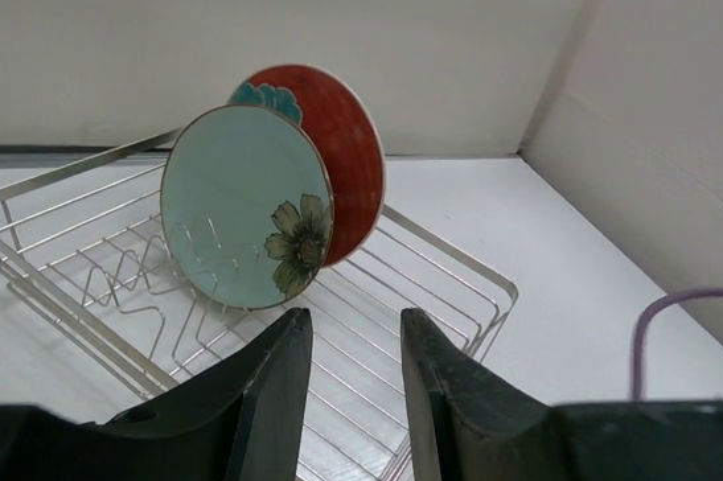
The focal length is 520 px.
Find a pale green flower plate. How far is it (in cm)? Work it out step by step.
Pixel: (245, 183)
Edges: (246, 106), (246, 308)
Size in the image = 308 - 106 = 202 px
Actual size ≈ 18.9 cm
Distance from the camera = focal length · actual size / size in the image = 520 · 18.9 / 202 = 48.7 cm
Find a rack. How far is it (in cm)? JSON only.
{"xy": [72, 233], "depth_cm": 54.9}
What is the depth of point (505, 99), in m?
0.96
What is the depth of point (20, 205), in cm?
55.4
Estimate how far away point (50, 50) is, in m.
0.57
